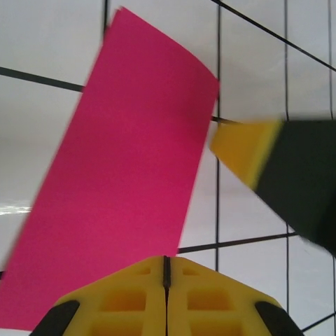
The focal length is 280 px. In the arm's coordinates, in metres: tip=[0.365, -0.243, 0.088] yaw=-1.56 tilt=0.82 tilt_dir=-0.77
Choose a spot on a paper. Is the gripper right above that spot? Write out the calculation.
Paper: pixel (123, 175)
Where the gripper would land: (83, 239)
Error right in the image ≈ 0.024 m
Error up in the image ≈ 0.037 m
Image right, in the arm's axes = (cos(yaw), sin(yaw)) = (cos(-1.56), sin(-1.56)) = (0.011, -1.000)
Image up, in the arm's axes = (-sin(yaw), cos(yaw)) = (1.000, 0.011)
Move = error right * image right + error up * image up = 0.024 * (0.011, -1.000) + 0.037 * (1.000, 0.011) = (0.037, -0.024) m
Target = tip + move = (0.365, -0.243) + (0.037, -0.024) = (0.402, -0.267) m
Distance to move = sqrt(0.037^2 + (-0.024)^2) = 0.044 m
Lined up (within 0.02 m)? 0.044 >= 0.02, so no
